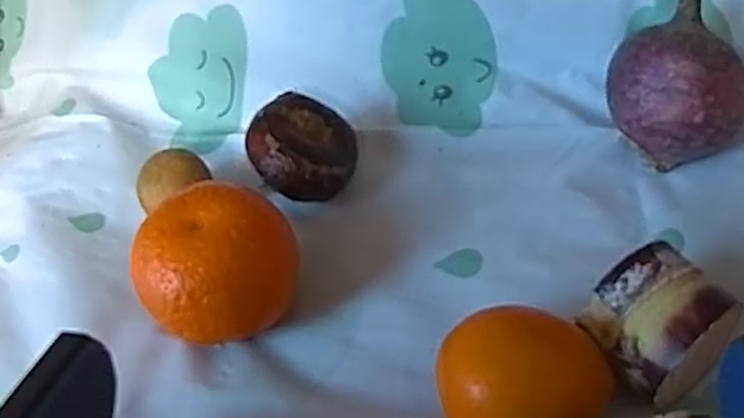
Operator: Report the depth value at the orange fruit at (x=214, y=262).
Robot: 7.1 inches.
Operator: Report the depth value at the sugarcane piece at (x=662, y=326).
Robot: 6.1 inches.
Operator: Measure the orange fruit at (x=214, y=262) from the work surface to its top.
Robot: 1.3 inches.
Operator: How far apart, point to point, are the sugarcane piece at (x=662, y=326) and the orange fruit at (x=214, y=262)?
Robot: 4.4 inches.
